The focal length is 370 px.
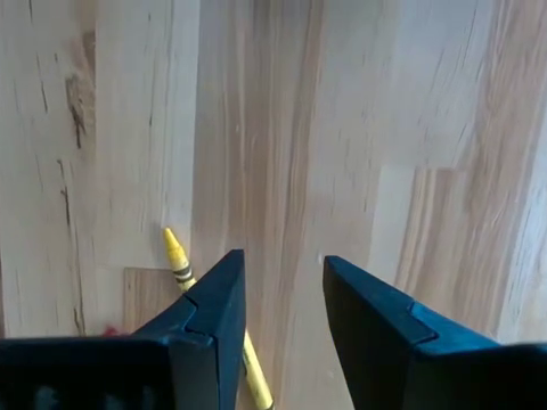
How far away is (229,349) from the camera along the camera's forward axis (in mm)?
72

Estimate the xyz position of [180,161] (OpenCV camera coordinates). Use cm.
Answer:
(-4.2, -2.0, 16.7)

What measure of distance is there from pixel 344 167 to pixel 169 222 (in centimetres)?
8.6

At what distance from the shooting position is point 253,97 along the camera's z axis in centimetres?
16.5

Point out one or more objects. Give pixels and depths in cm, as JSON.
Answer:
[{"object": "yellow crayon", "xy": [177, 261], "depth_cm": 17.1}]

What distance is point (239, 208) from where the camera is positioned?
0.569 feet

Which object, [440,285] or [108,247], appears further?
[440,285]

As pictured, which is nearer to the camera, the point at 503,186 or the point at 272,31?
the point at 272,31

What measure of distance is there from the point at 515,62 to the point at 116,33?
0.594 feet

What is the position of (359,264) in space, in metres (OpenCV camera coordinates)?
(0.042, 0.030, 0.185)

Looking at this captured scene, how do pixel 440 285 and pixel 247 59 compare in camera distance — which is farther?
pixel 440 285

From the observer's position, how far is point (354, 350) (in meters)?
0.083

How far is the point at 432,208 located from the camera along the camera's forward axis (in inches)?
7.25

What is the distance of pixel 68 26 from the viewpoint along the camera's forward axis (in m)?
0.152

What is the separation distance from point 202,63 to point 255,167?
5.2cm

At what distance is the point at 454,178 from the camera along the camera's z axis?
0.183m

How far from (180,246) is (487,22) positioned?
0.572 feet

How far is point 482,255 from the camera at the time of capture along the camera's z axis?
0.192 metres
